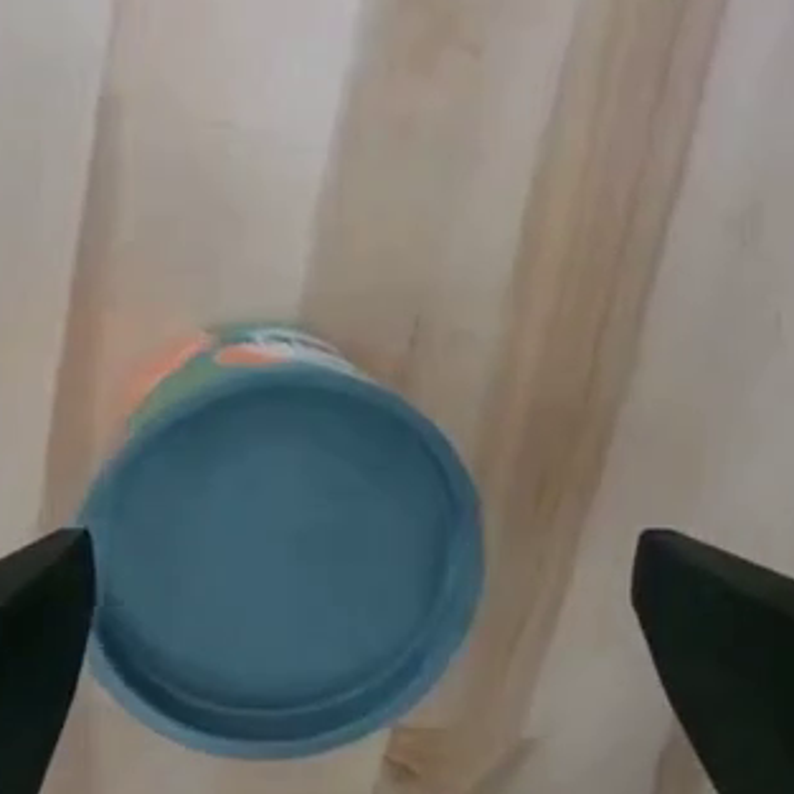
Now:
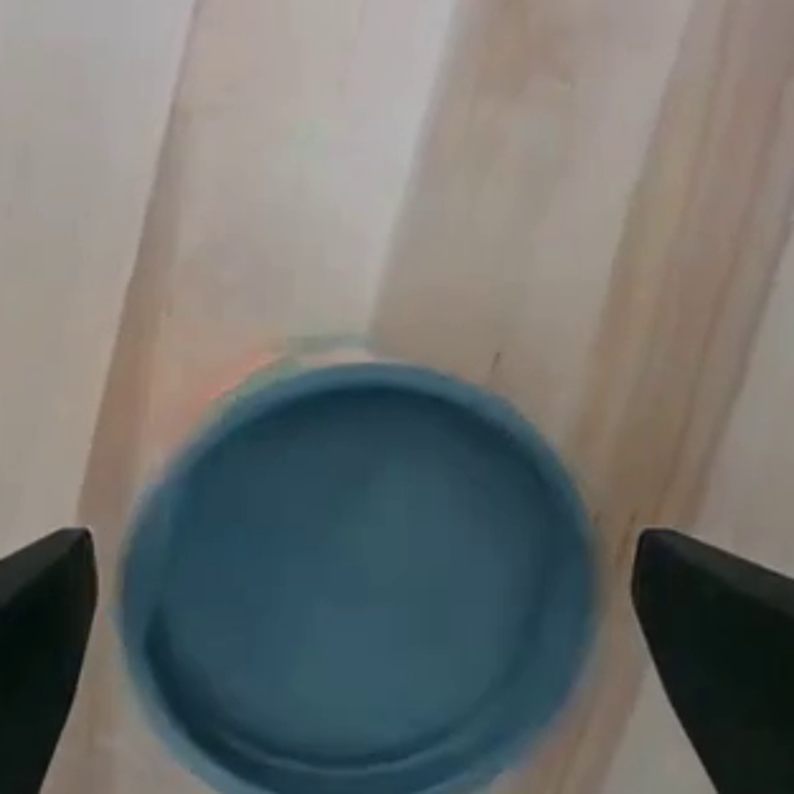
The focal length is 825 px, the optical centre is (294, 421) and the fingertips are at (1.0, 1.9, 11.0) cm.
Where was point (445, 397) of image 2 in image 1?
[350, 393]
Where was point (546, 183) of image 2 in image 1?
[457, 154]
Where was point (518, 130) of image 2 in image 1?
[430, 104]
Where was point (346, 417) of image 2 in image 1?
[265, 412]
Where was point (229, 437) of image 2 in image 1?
[161, 435]
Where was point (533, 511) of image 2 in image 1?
[430, 482]
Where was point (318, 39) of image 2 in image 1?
[235, 29]
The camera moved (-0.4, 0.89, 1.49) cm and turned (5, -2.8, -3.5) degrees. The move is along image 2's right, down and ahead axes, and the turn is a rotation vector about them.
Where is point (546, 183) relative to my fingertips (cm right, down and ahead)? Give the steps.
Match in image 1: (457, 154)
Lens distortion: small
Corrected for the turn = (457, 154) rotated by (-5, 2.8, 3.5) degrees = (509, 240)
Shift in y = 240 − 183 = 57 px
Pixels from centre = 240 − 421 = -181 px
Depth = (focal length × move down − pixels from centre × move ahead) / shift = (825 × 0.89 − (-181) × 1.49) / 57 = (734.25 − (-269.69)) / 57 = 1003.94 / 57 = 17.6 cm
Right of the camera = (x − centre x) × depth / focal length = (546 − 294) × 17.6 / 825 = 5.4 cm
Down from the camera = (y − centre y) × depth / focal length = (183 − 421) × 17.6 / 825 = -5.1 cm
From the fingertips = (right, down, depth) − fingertips = (5.4, -5.1, 17.6) − (1.0, 1.9, 11.0) = (4.4, -7.0, 6.6) cm
Between the fingers? no
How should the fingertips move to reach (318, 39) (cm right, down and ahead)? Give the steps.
Match in image 1: (235, 29)
Lens distortion: small
Corrected for the turn = (235, 29) rotated by (-5, 2.8, 3.5) degrees = (298, 113)
Shift in y = 113 − 39 = 74 px
Pixels from centre = 113 − 421 = -308 px
Depth = (focal length × move down − pixels from centre × move ahead) / shift = (825 × 0.89 − (-308) × 1.49) / 74 = (734.25 − (-458.92)) / 74 = 1193.17 / 74 = 16.1 cm
Right of the camera = (x − centre x) × depth / focal length = (318 − 294) × 16.1 / 825 = 0.5 cm
Down from the camera = (y − centre y) × depth / focal length = (39 − 421) × 16.1 / 825 = -7.5 cm
From the fingertips = (right, down, depth) − fingertips = (0.5, -7.5, 16.1) − (1.0, 1.9, 11.0) = (-0.5, -9.4, 5.1) cm
Between the fingers? no
